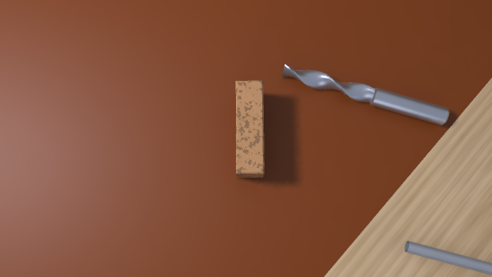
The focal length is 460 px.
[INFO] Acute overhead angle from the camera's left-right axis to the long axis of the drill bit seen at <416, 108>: 17 deg
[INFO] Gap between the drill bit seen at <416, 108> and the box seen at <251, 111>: 16 millimeters
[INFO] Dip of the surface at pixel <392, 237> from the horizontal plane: 0 deg
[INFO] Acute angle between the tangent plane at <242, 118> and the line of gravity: 90 deg
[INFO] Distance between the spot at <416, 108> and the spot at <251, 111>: 98 millimeters
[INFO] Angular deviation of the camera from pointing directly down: 10 deg
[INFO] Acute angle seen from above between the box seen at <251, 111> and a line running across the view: 90 deg
